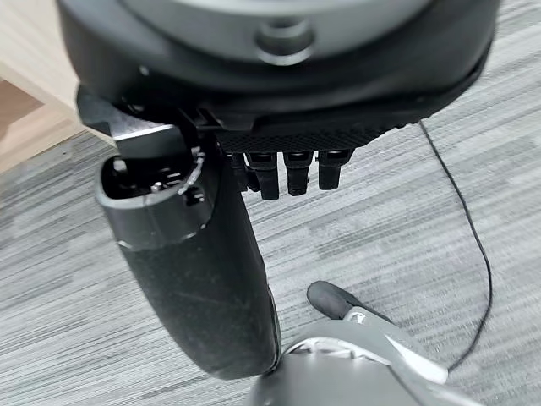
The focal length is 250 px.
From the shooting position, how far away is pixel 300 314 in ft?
2.019

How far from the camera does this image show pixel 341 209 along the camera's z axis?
2.111 feet

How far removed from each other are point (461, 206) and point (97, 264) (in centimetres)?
99.5

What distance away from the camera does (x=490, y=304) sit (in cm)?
54.1

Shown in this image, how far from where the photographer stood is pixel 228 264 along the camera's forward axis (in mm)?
77

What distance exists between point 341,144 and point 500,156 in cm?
72.3

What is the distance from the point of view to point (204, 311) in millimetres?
79

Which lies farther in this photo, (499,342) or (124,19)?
(499,342)

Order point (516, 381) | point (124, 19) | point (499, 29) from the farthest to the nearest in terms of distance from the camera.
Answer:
point (499, 29), point (516, 381), point (124, 19)

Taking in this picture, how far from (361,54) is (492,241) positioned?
0.699m

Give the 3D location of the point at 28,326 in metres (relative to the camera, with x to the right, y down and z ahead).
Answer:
(-0.772, 0.368, 0.813)

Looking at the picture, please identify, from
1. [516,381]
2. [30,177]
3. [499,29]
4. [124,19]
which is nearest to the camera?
[124,19]

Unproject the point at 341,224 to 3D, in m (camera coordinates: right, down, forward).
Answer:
(0.177, 0.032, 0.635)

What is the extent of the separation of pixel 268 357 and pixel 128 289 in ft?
2.529

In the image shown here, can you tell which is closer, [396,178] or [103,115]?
[103,115]

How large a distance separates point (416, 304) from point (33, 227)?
1.203 m

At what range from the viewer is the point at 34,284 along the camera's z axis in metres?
0.840

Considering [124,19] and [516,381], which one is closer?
[124,19]

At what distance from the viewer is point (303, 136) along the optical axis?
79 millimetres

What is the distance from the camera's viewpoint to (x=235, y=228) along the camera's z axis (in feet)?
0.254

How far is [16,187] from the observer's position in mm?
967

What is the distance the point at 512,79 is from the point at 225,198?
2.875 feet

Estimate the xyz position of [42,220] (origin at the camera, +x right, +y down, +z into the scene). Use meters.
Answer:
(-0.787, 0.031, 0.890)
